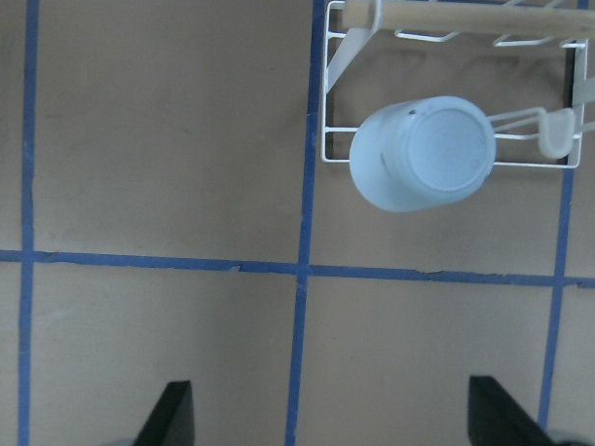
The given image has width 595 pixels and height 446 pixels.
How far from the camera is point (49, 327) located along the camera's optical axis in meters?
0.394

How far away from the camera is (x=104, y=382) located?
0.401 m

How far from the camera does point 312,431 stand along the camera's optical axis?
0.417 m

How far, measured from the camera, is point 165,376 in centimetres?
40.4

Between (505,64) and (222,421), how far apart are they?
40.6cm

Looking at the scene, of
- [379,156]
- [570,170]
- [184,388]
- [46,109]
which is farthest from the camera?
[570,170]

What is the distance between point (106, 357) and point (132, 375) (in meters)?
0.028

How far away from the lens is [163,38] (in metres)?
0.379

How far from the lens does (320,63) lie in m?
0.389

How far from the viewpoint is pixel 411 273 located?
410 mm

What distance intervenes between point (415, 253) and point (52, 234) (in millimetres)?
318

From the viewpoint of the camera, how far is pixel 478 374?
423mm

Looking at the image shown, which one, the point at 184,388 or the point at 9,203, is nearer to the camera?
the point at 184,388

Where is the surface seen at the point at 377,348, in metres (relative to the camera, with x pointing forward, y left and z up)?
(0.414, -0.073, -0.114)

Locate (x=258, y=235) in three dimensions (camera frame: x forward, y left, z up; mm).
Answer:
(399, 34, -11)

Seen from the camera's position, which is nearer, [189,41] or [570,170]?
[189,41]

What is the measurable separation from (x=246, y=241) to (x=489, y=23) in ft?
0.823

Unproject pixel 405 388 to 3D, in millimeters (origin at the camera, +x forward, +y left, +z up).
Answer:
(419, -100, -153)

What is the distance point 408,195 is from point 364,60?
182 mm

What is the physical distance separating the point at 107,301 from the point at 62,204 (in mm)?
92

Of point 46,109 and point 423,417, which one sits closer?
point 46,109

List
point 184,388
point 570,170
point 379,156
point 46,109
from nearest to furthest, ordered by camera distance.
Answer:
point 184,388, point 379,156, point 46,109, point 570,170

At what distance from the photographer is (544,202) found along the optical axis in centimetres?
41.2
